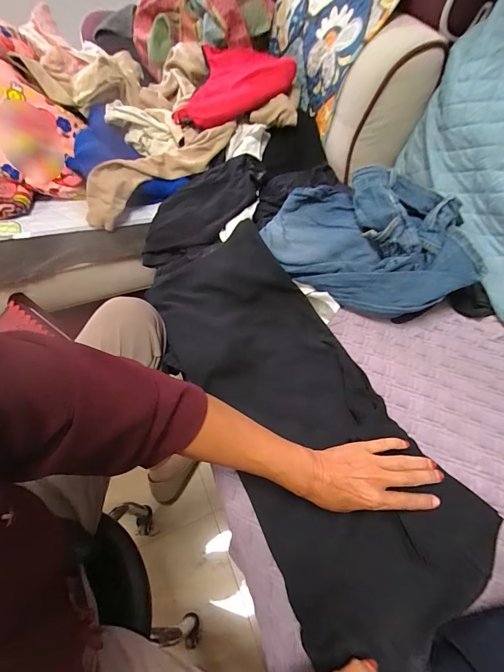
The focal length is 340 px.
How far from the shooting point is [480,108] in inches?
23.42

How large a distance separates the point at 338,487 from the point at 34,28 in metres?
1.50

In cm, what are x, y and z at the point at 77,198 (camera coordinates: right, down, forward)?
(-43.0, -34.0, 83.9)

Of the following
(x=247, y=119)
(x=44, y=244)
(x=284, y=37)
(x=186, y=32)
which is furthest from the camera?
(x=186, y=32)

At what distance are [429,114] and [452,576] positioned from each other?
785 millimetres

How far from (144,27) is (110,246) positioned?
3.563ft

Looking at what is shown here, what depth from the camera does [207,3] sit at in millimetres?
1035

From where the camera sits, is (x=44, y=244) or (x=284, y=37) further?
(x=284, y=37)

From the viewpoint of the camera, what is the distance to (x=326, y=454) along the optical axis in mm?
436

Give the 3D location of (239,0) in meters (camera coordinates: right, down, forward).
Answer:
(-0.036, -1.001, 1.013)

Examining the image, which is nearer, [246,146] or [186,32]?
[246,146]

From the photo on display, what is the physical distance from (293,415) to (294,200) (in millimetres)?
397

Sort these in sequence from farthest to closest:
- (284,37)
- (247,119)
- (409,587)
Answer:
(284,37) > (247,119) > (409,587)

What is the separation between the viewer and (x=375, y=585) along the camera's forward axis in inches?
16.41

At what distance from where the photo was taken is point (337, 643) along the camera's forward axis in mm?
382

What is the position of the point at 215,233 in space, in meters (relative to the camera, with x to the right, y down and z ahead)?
(-0.078, -0.222, 0.735)

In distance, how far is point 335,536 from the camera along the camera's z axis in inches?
17.91

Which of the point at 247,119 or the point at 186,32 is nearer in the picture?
the point at 247,119

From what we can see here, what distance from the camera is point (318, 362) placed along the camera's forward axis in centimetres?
56.4

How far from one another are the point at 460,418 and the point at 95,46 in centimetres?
160.8

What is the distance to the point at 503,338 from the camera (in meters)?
0.60

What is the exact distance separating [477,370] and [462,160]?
391mm

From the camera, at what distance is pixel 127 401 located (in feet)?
0.99
